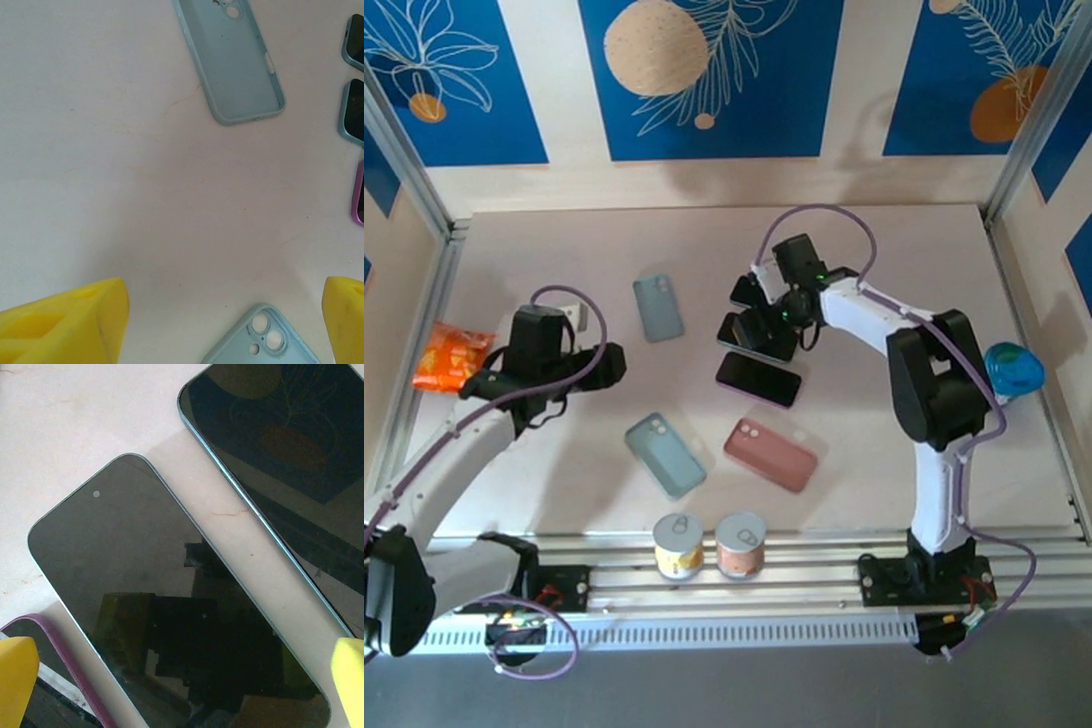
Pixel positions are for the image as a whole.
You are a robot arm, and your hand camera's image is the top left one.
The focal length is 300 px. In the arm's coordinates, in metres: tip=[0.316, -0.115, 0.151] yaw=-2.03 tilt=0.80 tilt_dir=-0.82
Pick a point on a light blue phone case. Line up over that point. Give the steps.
Light blue phone case: at (259, 340)
Spot straight below the gripper: (161, 280)
Gap right in the image ≈ 0.075 m
Gap up in the image ≈ -0.044 m
Image right, in the arm's axes = (cos(yaw), sin(yaw)) = (cos(-2.03), sin(-2.03)) = (-0.443, -0.896)
Image up, in the arm's axes = (-sin(yaw), cos(yaw)) = (0.896, -0.443)
Move = gap right × image right + gap up × image up = 0.075 × (-0.443, -0.896) + (-0.044) × (0.896, -0.443) = (-0.073, -0.048) m
Target = tip + move = (0.316, -0.115) + (-0.073, -0.048) = (0.243, -0.163) m
Length of the move = √((-0.073)² + (-0.048)²) = 0.087 m
Lined up to begin with (within 0.02 m)? 0.087 ≥ 0.02, so no
